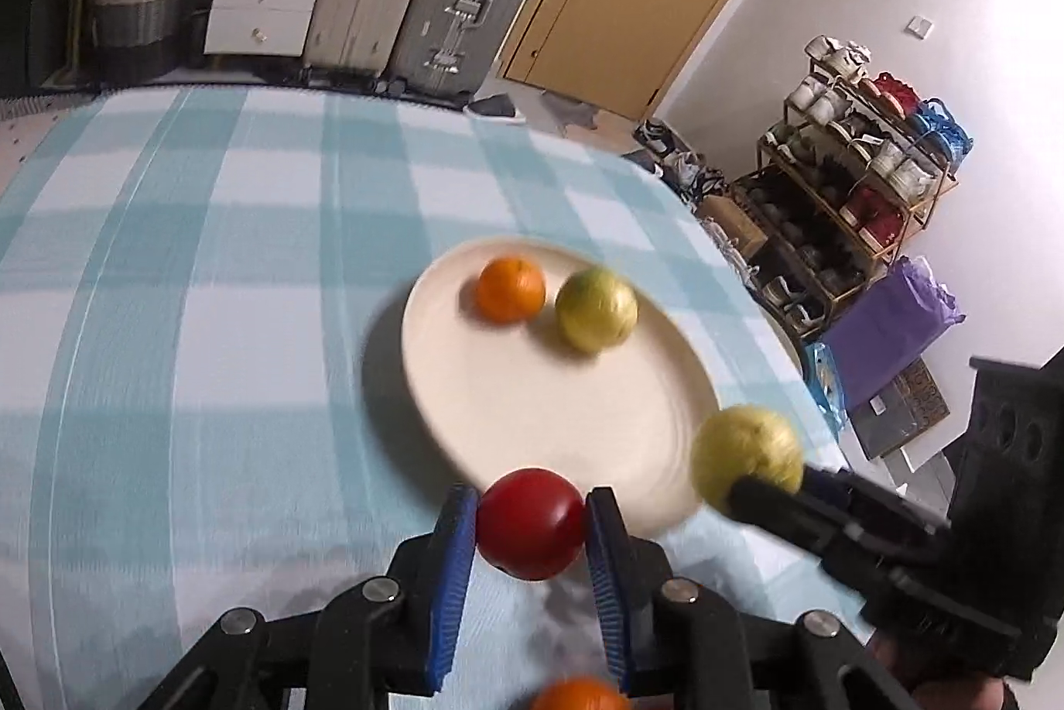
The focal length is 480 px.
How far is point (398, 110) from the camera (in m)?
0.402
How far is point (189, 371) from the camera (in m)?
0.181
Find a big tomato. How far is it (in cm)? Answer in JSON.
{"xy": [528, 525], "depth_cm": 12.2}
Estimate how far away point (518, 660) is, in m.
0.174
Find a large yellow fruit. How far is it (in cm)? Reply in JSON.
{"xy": [738, 440], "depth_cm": 17.2}
